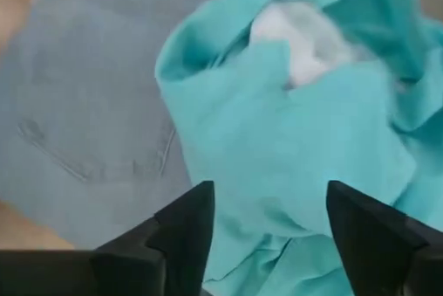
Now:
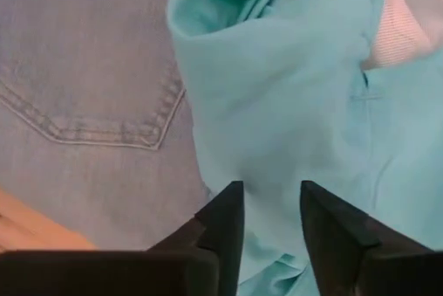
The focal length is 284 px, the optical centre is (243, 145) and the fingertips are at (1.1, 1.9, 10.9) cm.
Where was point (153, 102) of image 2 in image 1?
[154, 141]
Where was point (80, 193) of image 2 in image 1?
[105, 218]
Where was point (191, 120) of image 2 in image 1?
[181, 147]
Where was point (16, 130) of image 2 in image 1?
[59, 178]
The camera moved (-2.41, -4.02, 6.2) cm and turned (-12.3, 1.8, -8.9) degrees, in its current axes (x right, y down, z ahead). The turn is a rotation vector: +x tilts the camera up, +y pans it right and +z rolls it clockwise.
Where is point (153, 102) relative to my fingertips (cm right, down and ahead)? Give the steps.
Match in image 1: (154, 141)
Lens distortion: small
Corrected for the turn = (154, 141) rotated by (12.3, -1.8, 8.9) degrees = (148, 63)
Shift in y = 63 - 102 = -39 px
Pixels from centre = 63 - 145 = -82 px
Depth = (focal length × move down - pixels from centre × move ahead) / shift = (284 × (-4.02) - (-82) × 6.2) / (-39) = (-1141.68 - (-508.4)) / (-39) = -633.28 / (-39) = 16.2 cm
Right of the camera = (x - centre x) × depth / focal length = (153 - 243) × 16.2 / 284 = -5.1 cm
Down from the camera = (y - centre y) × depth / focal length = (102 - 145) × 16.2 / 284 = -2.5 cm
Offset = (right, down, depth) - fingertips = (-5.1, -2.5, 16.2) - (1.1, 1.9, 10.9) = (-6.2, -4.4, 5.3) cm
Between the fingers? no
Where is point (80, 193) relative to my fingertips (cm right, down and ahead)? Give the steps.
Match in image 1: (105, 218)
Lens distortion: small
Corrected for the turn = (105, 218) rotated by (12.3, -1.8, 8.9) degrees = (92, 134)
Shift in y = 134 - 193 = -59 px
Pixels from centre = 134 - 145 = -11 px
Depth = (focal length × move down - pixels from centre × move ahead) / shift = (284 × (-4.02) - (-11) × 6.2) / (-59) = (-1141.68 - (-68.2)) / (-59) = -1073.48 / (-59) = 18.2 cm
Right of the camera = (x - centre x) × depth / focal length = (80 - 243) × 18.2 / 284 = -10.4 cm
Down from the camera = (y - centre y) × depth / focal length = (193 - 145) × 18.2 / 284 = 3.1 cm
Offset = (right, down, depth) - fingertips = (-10.4, 3.1, 18.2) - (1.1, 1.9, 10.9) = (-11.5, 1.2, 7.3) cm
Between the fingers? no
